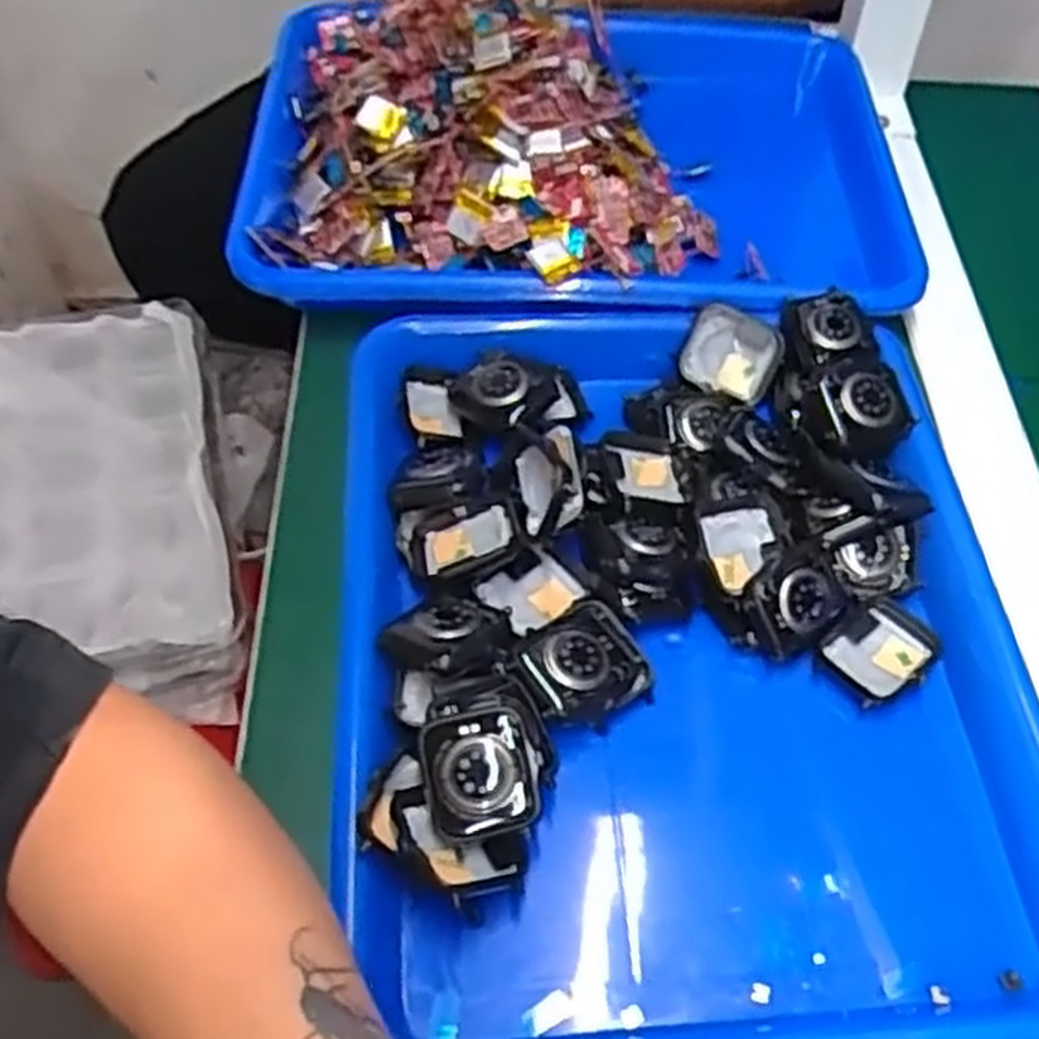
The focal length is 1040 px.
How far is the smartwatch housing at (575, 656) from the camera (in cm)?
38.3
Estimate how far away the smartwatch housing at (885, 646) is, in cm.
41.1
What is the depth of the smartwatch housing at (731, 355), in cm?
48.2
